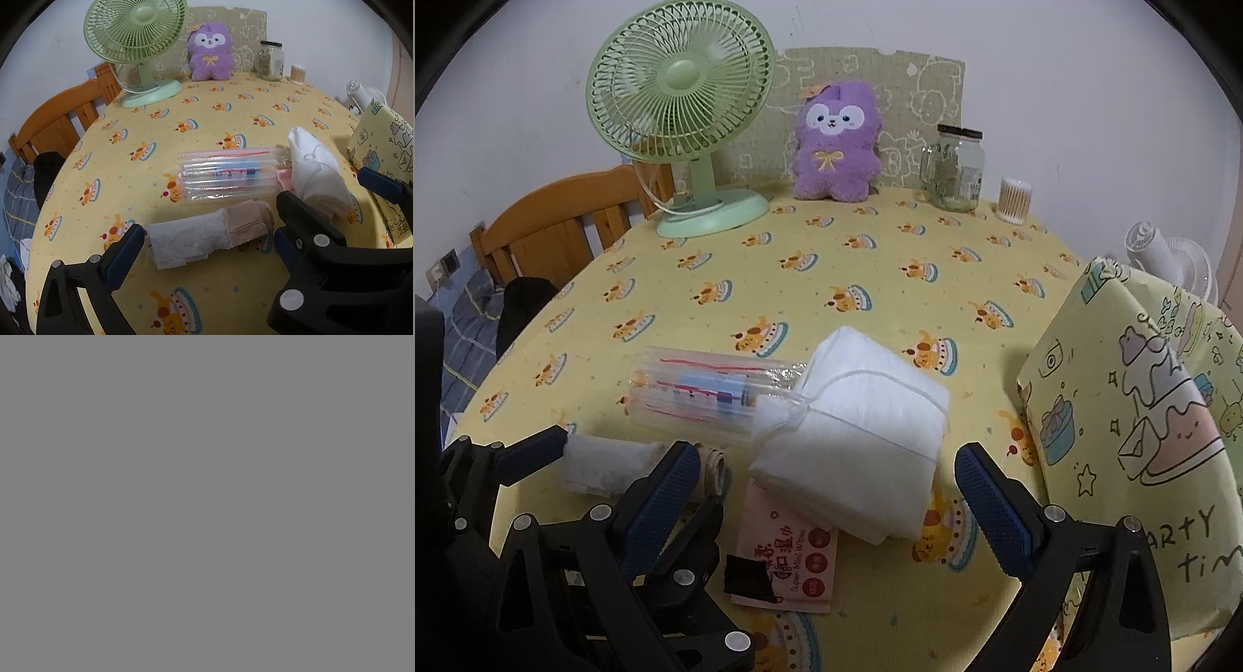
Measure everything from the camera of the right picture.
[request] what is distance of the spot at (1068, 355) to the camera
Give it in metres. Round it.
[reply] 0.11
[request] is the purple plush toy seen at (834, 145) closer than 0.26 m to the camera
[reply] No.
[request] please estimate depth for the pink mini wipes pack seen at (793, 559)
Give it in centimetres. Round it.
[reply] 10
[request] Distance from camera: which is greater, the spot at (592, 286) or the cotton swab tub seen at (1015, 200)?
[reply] cotton swab tub seen at (1015, 200)
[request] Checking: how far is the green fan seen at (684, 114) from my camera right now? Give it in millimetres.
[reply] 238
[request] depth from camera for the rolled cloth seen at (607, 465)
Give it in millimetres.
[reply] 121
